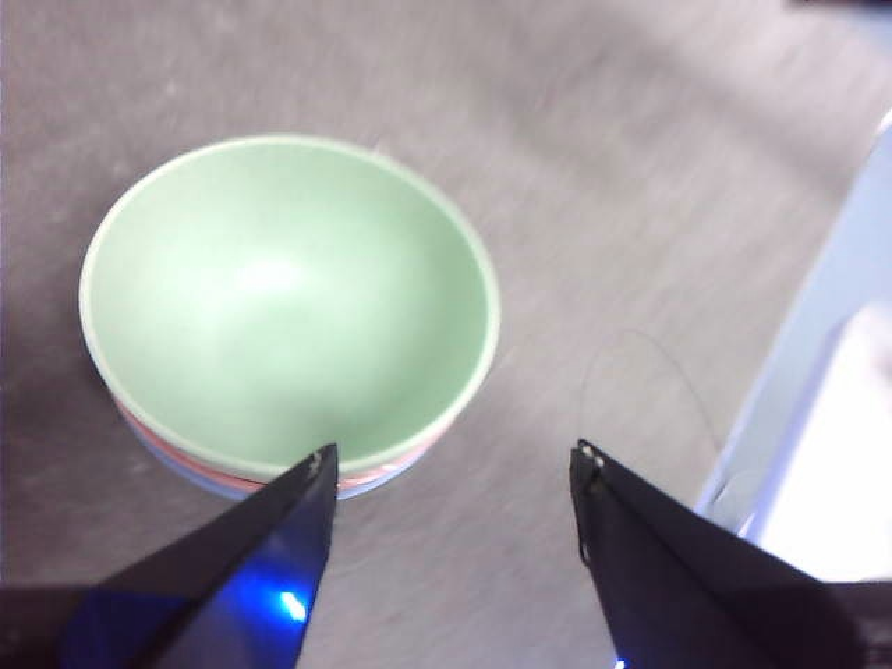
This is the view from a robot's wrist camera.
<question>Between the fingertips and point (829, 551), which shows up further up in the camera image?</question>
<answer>In the camera image, the fingertips appear further up.</answer>
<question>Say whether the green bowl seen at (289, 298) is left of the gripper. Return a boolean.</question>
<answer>True</answer>
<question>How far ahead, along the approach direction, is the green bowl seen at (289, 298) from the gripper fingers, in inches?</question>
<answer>7.9 inches more.</answer>
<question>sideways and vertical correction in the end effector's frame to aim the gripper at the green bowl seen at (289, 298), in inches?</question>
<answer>It's 3.4 inches to the left and 1.0 inches down in the gripper's frame.</answer>
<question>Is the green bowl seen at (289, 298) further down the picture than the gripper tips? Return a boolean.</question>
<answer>False.</answer>
